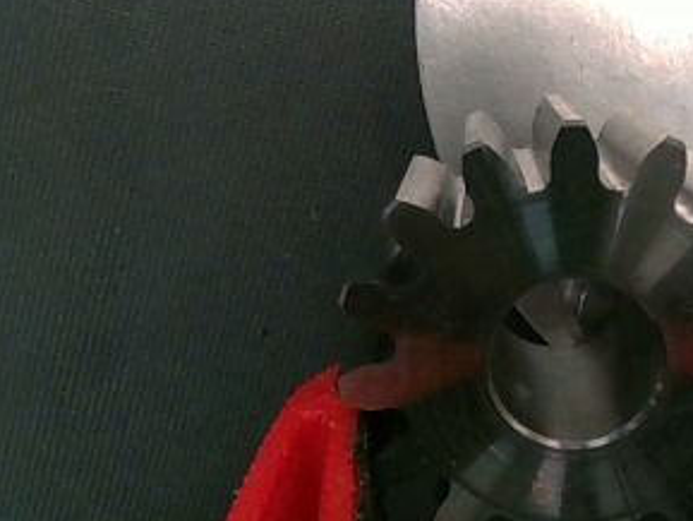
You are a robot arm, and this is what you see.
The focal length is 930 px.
What's the z-distance of pixel (511, 435) from the camera? Use a full sentence.
Relative to the camera, pixel (511, 435) sits at a depth of 8.3 cm.
Pick the nearer of pixel (87, 320) and pixel (447, 320). Use a full sentence.
In this photo, of pixel (87, 320) and pixel (447, 320), the one closer to the camera is pixel (447, 320).
Quick one: depth of pixel (231, 186)? Use a full sentence.
The picture puts pixel (231, 186) at a depth of 14.5 cm.
Estimate, in the real 3D scene, the distance from pixel (276, 438) to pixel (382, 152). Use a full sentence.
As the crow flies, pixel (276, 438) to pixel (382, 152) is 6.5 cm.
